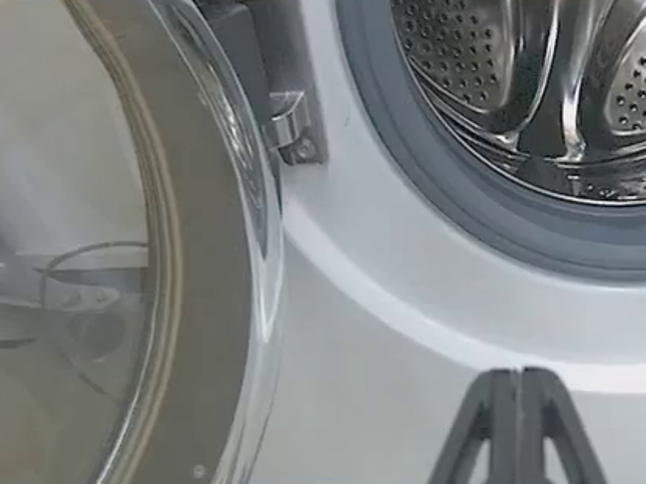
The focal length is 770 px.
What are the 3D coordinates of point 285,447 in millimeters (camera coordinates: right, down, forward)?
(-29, 150, 565)

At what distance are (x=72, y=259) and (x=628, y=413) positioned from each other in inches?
14.06

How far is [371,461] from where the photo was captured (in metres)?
0.557

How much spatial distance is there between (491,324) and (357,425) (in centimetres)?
12.4

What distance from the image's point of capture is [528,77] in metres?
0.783

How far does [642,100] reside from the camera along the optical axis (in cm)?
75.5

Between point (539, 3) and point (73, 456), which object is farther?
point (539, 3)

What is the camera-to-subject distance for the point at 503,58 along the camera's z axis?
30.68 inches

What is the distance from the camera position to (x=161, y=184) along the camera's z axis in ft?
1.099

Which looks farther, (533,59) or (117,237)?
(533,59)

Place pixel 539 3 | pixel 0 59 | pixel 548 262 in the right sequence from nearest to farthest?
pixel 0 59 → pixel 548 262 → pixel 539 3

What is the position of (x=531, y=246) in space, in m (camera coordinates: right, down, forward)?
(0.127, 0.001, 0.466)

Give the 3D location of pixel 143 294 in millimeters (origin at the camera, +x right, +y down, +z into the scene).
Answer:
(-72, 23, 345)

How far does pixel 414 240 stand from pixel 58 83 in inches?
9.24

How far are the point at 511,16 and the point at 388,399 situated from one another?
42.8 cm

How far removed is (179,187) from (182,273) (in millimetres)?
38

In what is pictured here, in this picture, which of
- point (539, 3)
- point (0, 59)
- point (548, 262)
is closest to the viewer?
point (0, 59)

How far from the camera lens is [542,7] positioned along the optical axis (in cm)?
73.9

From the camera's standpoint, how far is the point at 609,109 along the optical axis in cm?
77.8

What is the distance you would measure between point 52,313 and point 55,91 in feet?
0.276

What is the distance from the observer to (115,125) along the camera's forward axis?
0.321m

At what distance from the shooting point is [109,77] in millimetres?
312

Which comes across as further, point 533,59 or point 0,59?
point 533,59
